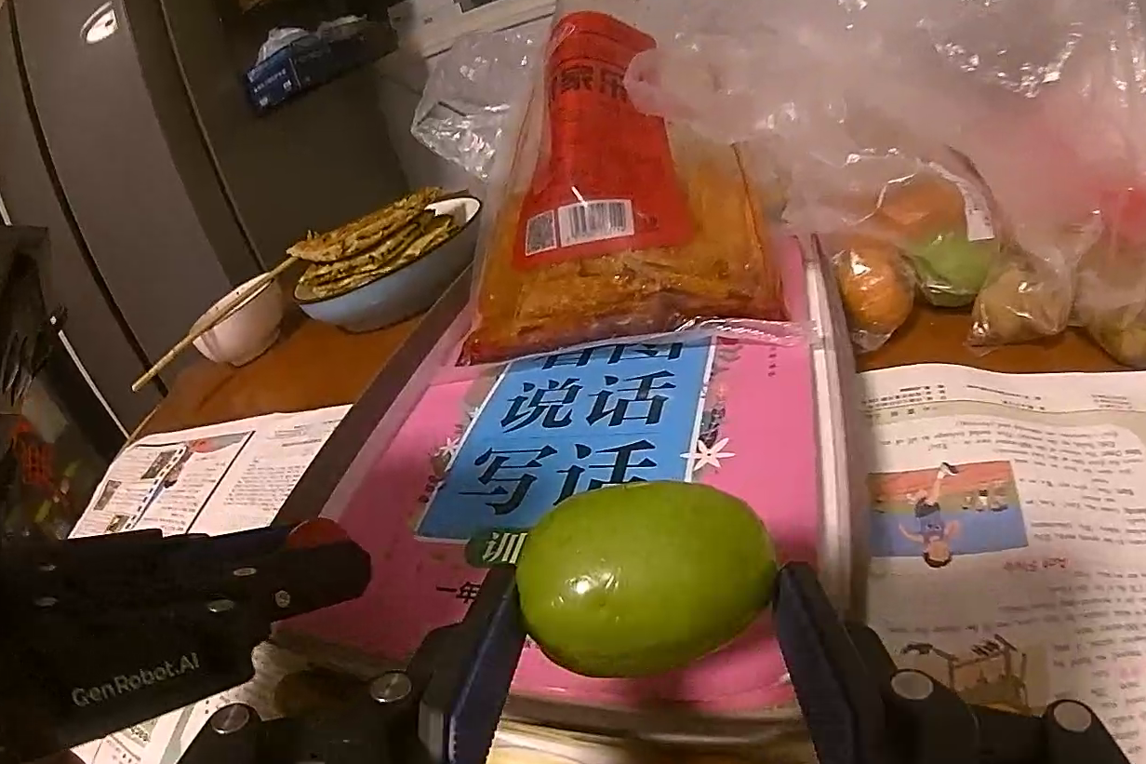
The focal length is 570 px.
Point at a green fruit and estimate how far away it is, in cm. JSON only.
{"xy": [646, 575], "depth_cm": 10.3}
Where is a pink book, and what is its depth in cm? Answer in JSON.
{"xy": [734, 416], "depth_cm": 23.5}
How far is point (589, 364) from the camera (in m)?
0.291
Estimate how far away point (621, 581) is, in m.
0.103
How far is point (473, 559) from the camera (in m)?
0.206
